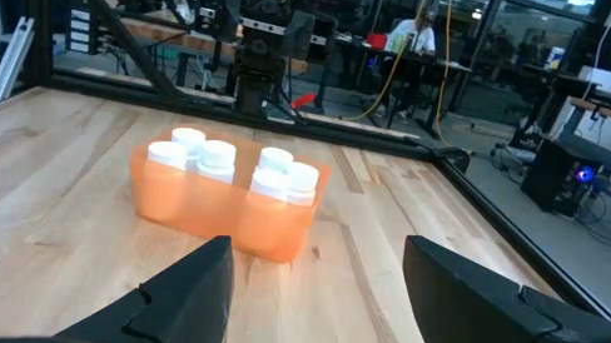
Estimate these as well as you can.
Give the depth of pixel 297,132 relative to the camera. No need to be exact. Roughly 0.75 metres
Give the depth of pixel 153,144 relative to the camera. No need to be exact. Roughly 0.39 metres
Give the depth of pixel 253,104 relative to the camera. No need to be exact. Roughly 0.73 metres
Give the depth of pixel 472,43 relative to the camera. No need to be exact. Roughly 4.44 metres
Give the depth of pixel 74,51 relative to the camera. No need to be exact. Roughly 1.69 metres
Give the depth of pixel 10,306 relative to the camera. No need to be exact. Roughly 0.26 metres
